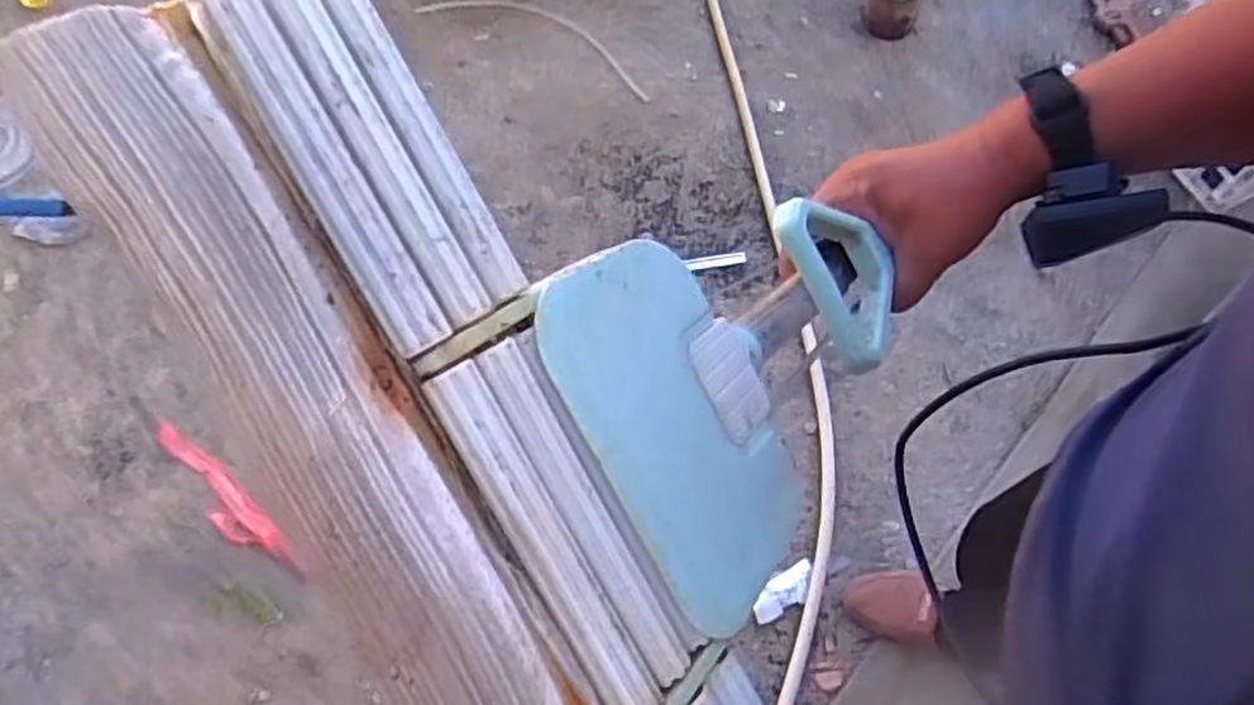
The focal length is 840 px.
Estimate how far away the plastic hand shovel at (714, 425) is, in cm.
37.8
